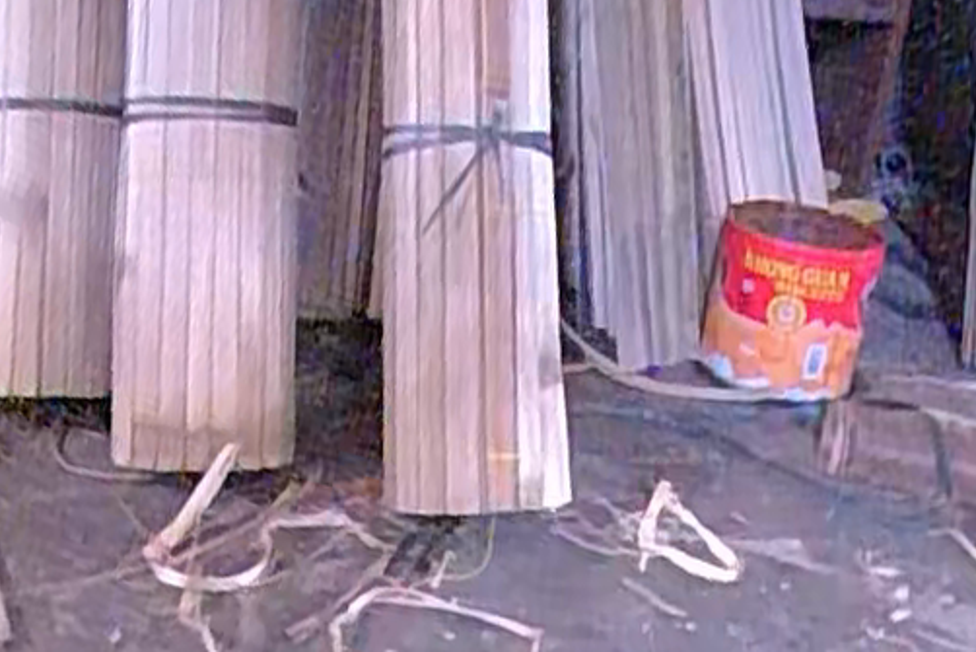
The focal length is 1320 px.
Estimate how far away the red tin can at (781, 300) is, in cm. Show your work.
Edge pixels: (820, 206), (771, 395)
Actual size ≈ 19.5 cm
Size in the image = sqrt((820 - 771)^2 + (395 - 206)^2) = 195 px
Distance = focal length * actual size / size in the image = 1320 * 19.5 / 195 = 132.0 cm
